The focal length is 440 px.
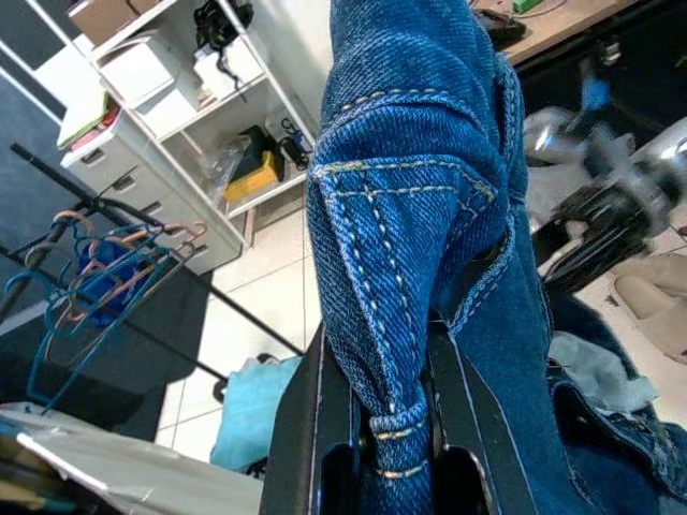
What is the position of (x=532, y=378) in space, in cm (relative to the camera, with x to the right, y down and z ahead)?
(5.7, 3.7, 13.4)

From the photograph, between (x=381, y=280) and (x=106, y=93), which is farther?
(x=106, y=93)

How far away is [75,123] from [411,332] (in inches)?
70.48

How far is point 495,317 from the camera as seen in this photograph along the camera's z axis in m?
0.123

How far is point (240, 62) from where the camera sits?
1.471m

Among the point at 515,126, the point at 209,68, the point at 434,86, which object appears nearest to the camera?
the point at 434,86

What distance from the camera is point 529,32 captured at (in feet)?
3.433

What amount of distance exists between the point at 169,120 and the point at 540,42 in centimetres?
125.7

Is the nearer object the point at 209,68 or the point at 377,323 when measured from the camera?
the point at 377,323

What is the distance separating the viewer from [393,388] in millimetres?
69

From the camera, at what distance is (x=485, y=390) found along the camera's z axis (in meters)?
0.074

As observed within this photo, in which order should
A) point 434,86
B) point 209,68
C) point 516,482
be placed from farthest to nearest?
point 209,68, point 434,86, point 516,482

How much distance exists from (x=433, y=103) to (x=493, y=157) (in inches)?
0.80

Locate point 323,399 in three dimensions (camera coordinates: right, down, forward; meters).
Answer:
(-0.004, 0.023, 0.071)

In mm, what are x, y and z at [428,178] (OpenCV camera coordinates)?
(15, -15, 82)

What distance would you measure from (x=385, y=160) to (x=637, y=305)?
3.699 feet

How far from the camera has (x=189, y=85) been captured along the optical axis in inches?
62.36

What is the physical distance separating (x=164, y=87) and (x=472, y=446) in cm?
169.7

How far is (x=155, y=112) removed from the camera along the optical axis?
158.4cm

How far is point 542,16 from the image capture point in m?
1.061

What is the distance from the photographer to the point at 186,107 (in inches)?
62.14

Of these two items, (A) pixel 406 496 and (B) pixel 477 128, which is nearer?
(A) pixel 406 496
